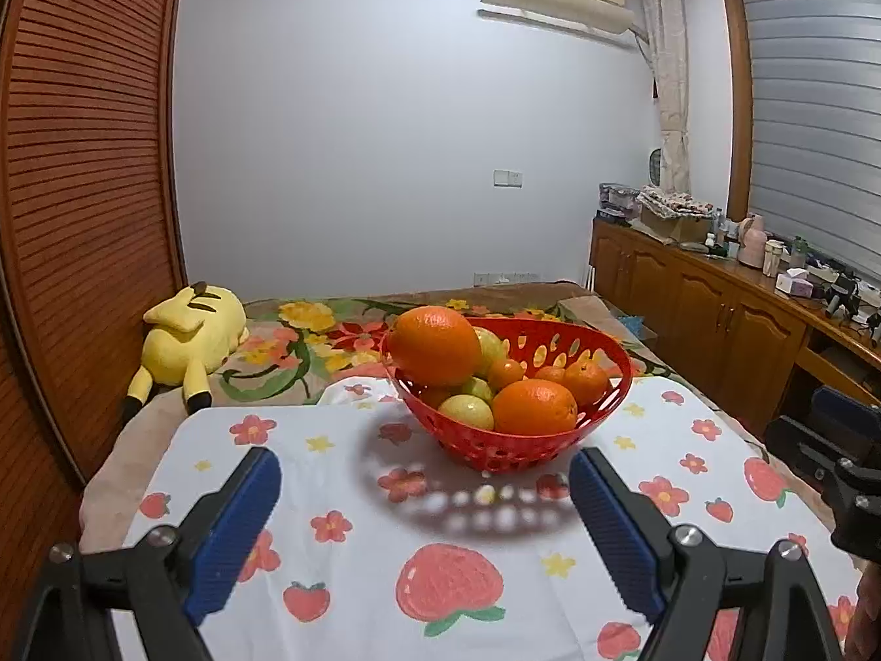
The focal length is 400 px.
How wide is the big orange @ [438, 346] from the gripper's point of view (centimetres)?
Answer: 9.0 cm
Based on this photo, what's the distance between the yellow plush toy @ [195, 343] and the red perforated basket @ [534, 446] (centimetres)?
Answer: 88.8 cm
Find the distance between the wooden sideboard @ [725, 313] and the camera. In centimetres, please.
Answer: 133.1 cm
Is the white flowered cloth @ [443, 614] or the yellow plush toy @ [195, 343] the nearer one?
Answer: the white flowered cloth
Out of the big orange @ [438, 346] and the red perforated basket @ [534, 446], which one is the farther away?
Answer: the big orange
